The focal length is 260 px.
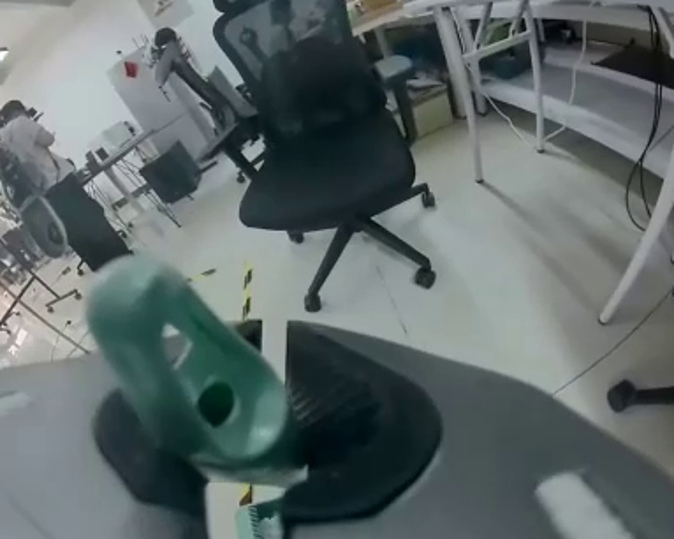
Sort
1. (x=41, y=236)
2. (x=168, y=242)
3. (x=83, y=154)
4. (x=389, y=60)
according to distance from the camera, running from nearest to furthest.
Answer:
(x=389, y=60) → (x=41, y=236) → (x=168, y=242) → (x=83, y=154)

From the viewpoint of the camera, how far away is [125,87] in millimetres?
1719

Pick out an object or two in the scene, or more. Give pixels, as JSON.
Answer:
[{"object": "green end grip", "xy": [180, 369]}]

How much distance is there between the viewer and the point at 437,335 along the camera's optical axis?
0.818 meters

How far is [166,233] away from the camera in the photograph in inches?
76.02

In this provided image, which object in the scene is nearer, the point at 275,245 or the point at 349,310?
the point at 349,310

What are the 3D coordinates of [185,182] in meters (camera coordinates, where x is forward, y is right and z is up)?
(2.283, -1.521, 0.832)

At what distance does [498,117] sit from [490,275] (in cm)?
108.6

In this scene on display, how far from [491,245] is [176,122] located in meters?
2.991

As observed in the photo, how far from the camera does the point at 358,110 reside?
0.865 metres

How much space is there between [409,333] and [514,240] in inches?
19.20

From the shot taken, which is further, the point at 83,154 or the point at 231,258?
the point at 83,154

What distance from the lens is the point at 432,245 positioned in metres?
1.017

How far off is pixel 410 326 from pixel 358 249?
1.326ft

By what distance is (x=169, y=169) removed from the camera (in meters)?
2.147

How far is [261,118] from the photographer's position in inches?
35.56

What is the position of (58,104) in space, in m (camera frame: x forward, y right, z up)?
(1.832, -3.665, 1.976)

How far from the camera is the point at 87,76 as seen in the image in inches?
69.03
